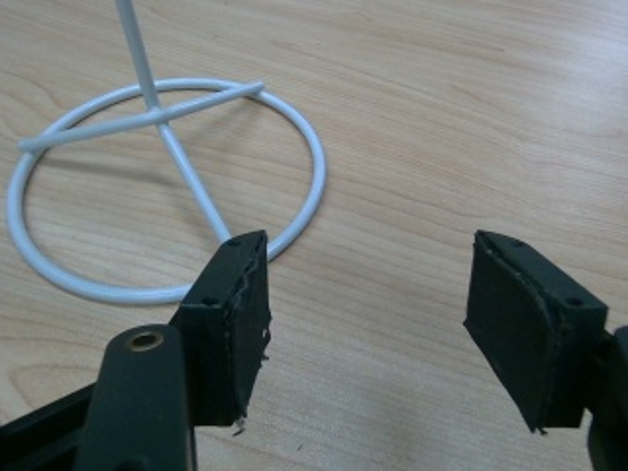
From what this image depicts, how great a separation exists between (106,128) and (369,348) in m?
0.14

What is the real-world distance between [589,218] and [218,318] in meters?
0.18

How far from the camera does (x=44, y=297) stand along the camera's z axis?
15.6cm

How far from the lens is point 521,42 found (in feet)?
0.90

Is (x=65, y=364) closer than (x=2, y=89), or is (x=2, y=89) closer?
(x=65, y=364)

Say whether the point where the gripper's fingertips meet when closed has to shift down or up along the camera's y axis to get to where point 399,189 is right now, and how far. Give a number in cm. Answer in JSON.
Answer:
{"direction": "up", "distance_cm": 2.9}

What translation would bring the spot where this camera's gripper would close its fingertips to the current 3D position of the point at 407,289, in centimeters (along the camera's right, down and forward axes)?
(2.2, 1.2, 4.8)

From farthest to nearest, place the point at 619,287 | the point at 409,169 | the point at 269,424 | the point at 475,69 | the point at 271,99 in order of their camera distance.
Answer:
the point at 475,69
the point at 271,99
the point at 409,169
the point at 619,287
the point at 269,424

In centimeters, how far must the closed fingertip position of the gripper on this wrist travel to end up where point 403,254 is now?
6.2

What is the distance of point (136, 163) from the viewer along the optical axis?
0.20m

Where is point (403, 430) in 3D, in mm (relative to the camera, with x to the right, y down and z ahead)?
(28, 60, 130)

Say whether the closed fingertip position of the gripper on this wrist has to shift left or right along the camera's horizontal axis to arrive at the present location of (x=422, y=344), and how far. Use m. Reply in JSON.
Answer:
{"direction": "right", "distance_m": 0.024}

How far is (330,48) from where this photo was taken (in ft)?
0.86

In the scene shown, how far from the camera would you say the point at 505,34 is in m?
0.28

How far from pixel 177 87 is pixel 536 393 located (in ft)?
0.72

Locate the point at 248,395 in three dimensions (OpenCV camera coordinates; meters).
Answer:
(-0.013, 0.031, 0.083)

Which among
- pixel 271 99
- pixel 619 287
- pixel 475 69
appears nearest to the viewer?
pixel 619 287

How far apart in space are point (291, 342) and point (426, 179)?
3.90 inches

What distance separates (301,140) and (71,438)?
0.547ft

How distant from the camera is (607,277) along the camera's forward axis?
16.5cm

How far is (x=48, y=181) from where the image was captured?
190 millimetres

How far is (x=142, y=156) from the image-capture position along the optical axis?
0.20 metres

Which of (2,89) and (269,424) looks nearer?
(269,424)

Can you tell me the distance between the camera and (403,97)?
0.764ft

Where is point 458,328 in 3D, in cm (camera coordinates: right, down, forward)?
(5.2, 3.4, 15.1)

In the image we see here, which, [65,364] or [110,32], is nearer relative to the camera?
[65,364]

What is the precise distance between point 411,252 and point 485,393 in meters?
0.06
